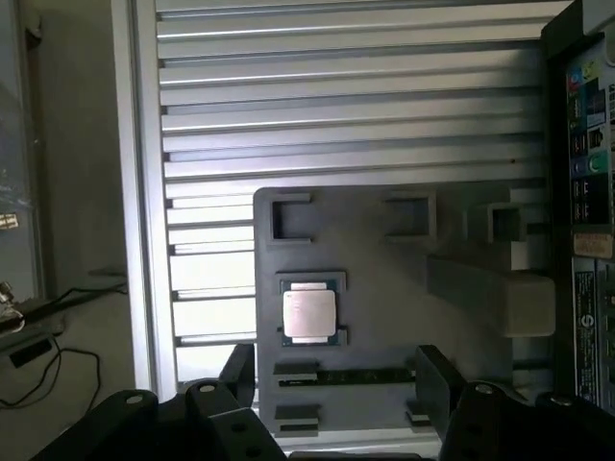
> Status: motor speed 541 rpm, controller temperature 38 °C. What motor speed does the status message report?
The reported motor speed is 541 rpm.
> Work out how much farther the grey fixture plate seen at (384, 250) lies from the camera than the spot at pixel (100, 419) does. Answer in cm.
~22.6 cm
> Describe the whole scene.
A grey fixture holding computer parts sits on a ridged metal surface, with black gripper fingers reaching in from the bottom edge. A dark piece of equipment with colourful labels stands on the right, and some dark cables are visible on the left.
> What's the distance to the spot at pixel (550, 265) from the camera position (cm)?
~31.5 cm
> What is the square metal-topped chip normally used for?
Processing data in a computer.
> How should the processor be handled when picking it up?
Hold it gently by its edges and avoid touching the contacts underneath.
